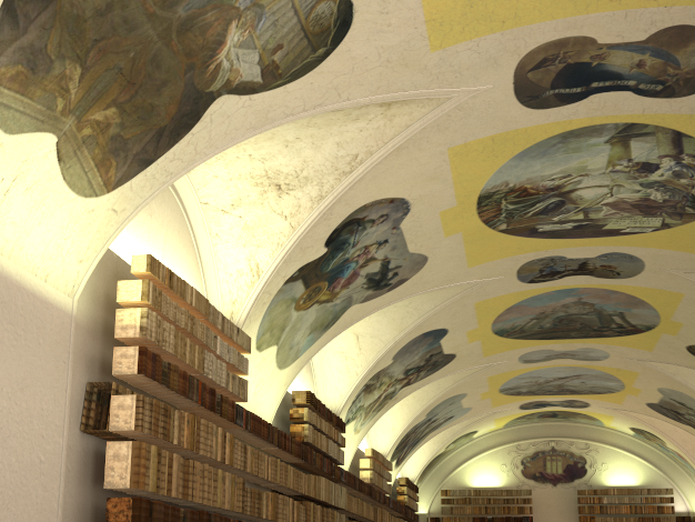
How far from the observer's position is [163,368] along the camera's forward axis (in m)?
10.3

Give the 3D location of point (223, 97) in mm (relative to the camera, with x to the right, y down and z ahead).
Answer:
(-1233, -1621, 9926)

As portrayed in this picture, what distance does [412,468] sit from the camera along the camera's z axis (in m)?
36.1

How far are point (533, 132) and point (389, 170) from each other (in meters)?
2.02

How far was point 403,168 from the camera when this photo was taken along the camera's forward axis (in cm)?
1352

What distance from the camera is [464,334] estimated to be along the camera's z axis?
75.2 ft

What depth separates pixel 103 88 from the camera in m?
8.53

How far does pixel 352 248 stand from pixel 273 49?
5719 millimetres

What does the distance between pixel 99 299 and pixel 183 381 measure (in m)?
1.34

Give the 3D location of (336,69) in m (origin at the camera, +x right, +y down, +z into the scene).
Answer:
(-0.11, -2.02, 10.65)

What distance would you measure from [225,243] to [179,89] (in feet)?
15.0

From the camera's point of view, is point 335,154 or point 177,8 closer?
point 177,8

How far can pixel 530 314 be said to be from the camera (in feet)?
74.0

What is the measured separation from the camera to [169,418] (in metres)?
10.3

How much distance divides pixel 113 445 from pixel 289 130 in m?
4.57

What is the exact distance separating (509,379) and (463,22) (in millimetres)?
19844

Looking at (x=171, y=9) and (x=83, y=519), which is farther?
(x=83, y=519)

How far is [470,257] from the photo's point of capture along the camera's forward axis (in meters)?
17.9

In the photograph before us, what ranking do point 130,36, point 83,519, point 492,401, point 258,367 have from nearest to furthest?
point 130,36, point 83,519, point 258,367, point 492,401

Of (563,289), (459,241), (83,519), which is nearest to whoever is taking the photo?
(83,519)

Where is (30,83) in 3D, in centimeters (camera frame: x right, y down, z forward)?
(-248, -138, 777)

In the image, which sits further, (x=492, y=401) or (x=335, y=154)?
(x=492, y=401)

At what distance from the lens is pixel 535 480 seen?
122ft
